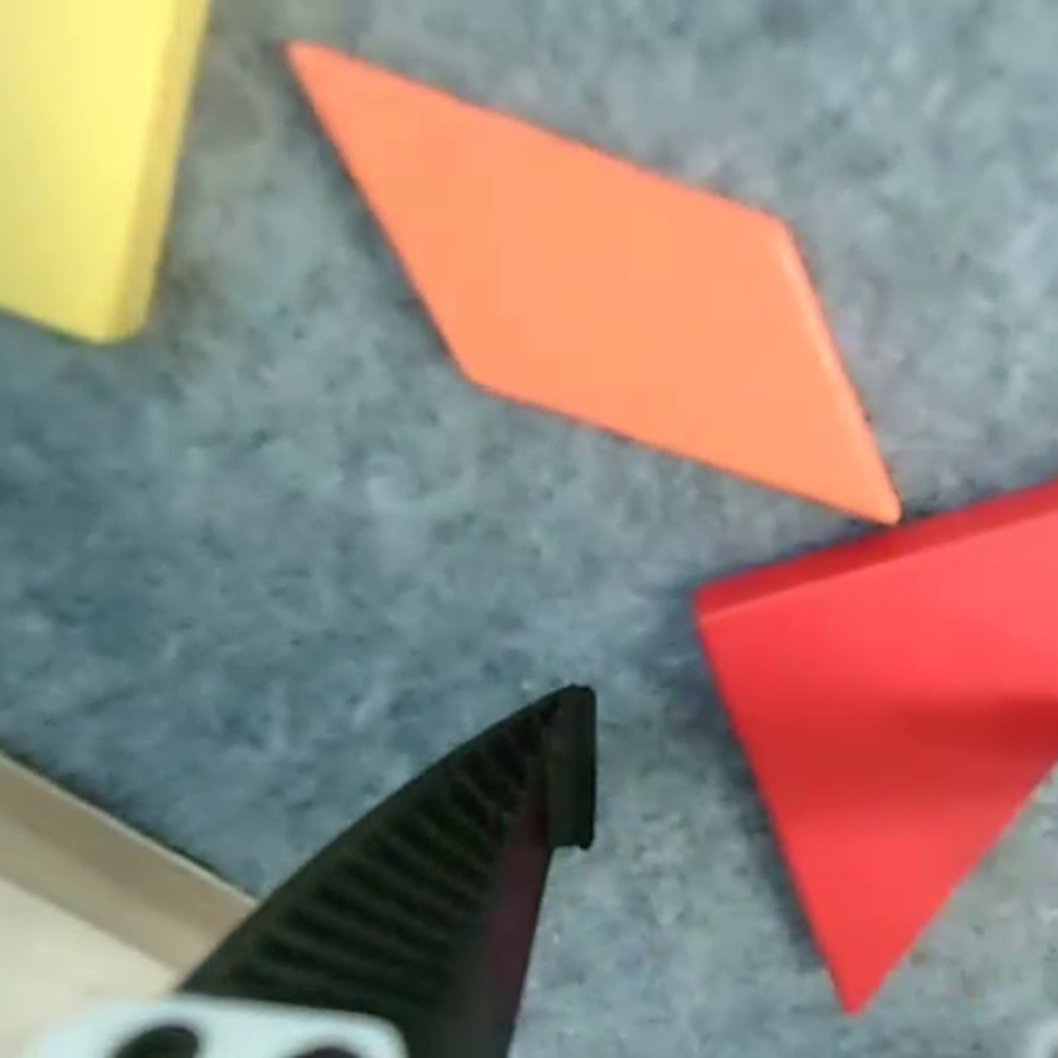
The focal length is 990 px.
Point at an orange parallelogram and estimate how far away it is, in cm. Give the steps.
Position in the image: (635, 303)
Edge pixels: (546, 409), (637, 167)
Size in the image = √((637 - 546)² + (409 - 167)²) = 259 px
Physical size ≈ 2.6 cm
Depth = focal length · physical size / size in the image = 990 · 2.6 / 259 = 9.9 cm
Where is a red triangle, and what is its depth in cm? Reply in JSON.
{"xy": [909, 673], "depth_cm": 11.6}
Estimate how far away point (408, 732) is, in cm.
13.1
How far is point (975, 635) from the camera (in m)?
0.11
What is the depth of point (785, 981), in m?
0.15
